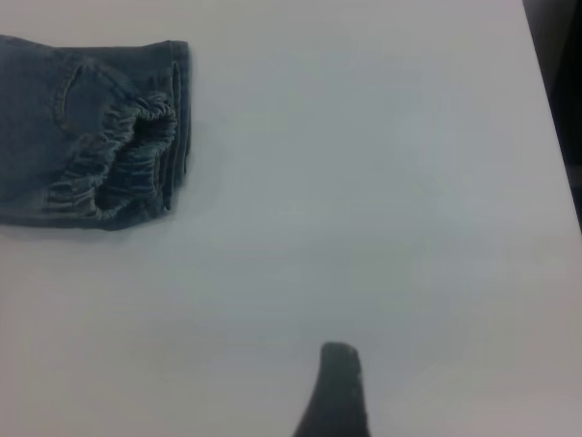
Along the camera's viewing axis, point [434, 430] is 38.6 centimeters out.
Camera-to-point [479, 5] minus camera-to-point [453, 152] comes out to 10.9 centimeters.
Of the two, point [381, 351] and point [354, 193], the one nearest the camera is point [381, 351].
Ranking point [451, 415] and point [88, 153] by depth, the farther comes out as point [88, 153].
